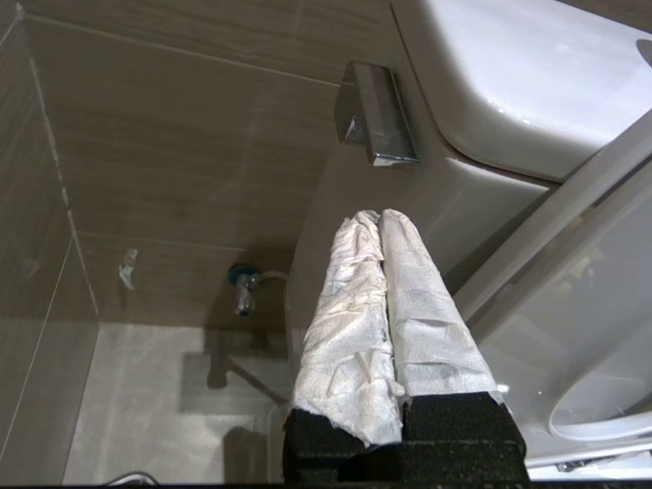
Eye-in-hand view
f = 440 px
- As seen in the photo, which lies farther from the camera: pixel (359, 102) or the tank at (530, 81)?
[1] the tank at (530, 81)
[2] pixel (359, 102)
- [2] pixel (359, 102)
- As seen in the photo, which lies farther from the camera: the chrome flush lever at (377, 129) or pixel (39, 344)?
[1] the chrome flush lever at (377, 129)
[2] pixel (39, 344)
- [2] pixel (39, 344)
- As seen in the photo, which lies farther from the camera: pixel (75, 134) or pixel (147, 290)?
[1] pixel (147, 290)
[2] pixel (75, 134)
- [1] pixel (147, 290)
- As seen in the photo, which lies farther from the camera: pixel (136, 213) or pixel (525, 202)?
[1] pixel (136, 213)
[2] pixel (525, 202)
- [1] pixel (136, 213)
